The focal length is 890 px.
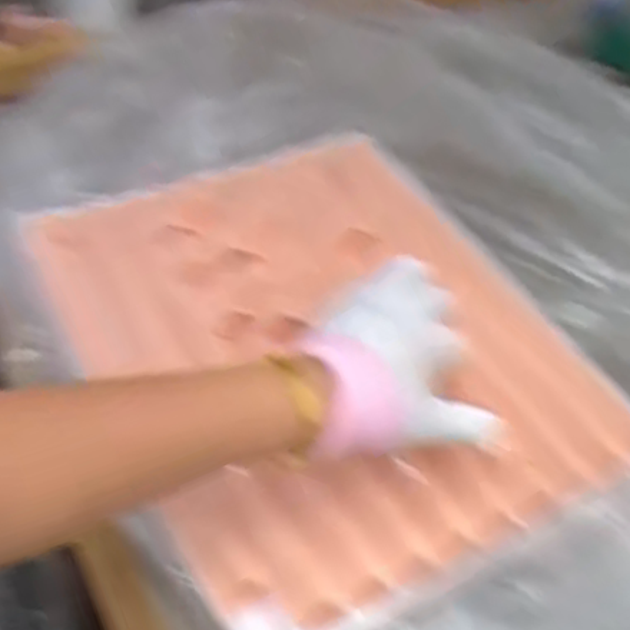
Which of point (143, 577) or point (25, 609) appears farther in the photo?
point (25, 609)

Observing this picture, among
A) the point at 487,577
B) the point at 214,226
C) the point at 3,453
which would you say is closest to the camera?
the point at 3,453

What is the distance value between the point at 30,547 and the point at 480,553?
9.44 inches

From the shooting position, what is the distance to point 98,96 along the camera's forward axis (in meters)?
0.709

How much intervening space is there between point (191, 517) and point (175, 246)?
0.210m

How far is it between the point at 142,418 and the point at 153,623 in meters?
0.145

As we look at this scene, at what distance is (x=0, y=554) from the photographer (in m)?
0.383

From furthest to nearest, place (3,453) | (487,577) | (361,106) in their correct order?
(361,106) > (487,577) > (3,453)

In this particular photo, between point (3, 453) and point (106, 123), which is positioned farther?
point (106, 123)

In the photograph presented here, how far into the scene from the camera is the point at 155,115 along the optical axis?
2.425 feet

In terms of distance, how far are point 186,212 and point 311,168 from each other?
110 mm

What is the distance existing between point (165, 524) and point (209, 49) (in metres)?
0.408

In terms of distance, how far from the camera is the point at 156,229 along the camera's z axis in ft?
2.175

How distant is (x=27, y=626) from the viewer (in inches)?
29.11

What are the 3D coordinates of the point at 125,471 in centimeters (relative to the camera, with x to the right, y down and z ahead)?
(-8.5, 7.0, 40.0)

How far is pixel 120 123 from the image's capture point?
0.735m

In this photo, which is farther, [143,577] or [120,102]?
[120,102]

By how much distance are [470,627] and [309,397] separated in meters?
0.161

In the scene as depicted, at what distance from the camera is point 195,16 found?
2.405ft

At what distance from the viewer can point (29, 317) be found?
56.3 cm

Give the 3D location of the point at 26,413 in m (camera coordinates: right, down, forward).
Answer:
(-0.124, 0.042, 0.386)

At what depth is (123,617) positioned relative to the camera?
0.488 m

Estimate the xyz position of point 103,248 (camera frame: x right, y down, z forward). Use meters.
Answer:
(-0.155, -0.049, 0.654)
